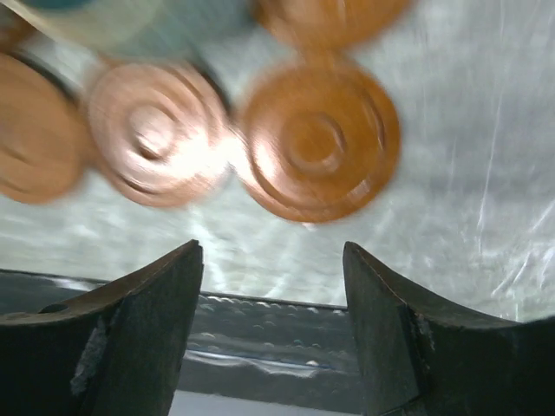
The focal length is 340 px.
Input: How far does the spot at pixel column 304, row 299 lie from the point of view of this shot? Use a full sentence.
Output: From where the picture was taken, the spot at pixel column 304, row 299 is about 0.277 m away.
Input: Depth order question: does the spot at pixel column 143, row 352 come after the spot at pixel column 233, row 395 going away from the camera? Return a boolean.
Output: False
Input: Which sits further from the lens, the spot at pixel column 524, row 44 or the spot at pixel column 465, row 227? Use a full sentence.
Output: Between the spot at pixel column 465, row 227 and the spot at pixel column 524, row 44, the object deeper in the scene is the spot at pixel column 465, row 227.
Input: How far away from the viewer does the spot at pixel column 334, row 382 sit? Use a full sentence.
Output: Looking through the camera, the spot at pixel column 334, row 382 is about 0.300 m away.
